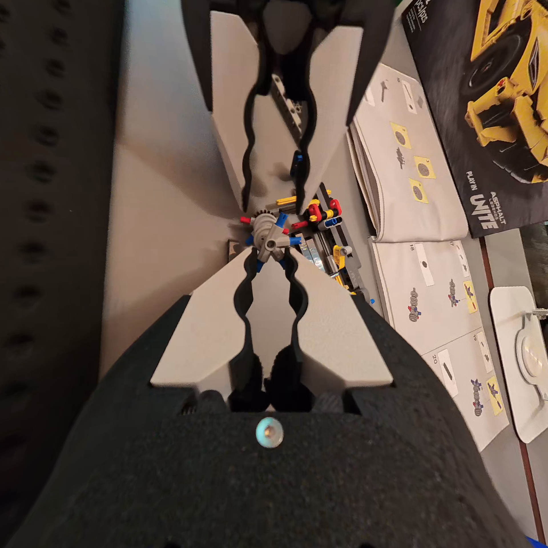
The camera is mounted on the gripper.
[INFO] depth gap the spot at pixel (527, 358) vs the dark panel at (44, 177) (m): 0.240
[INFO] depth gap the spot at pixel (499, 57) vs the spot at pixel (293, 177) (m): 0.076
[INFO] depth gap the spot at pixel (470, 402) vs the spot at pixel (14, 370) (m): 0.181
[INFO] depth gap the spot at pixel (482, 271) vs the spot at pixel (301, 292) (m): 0.267
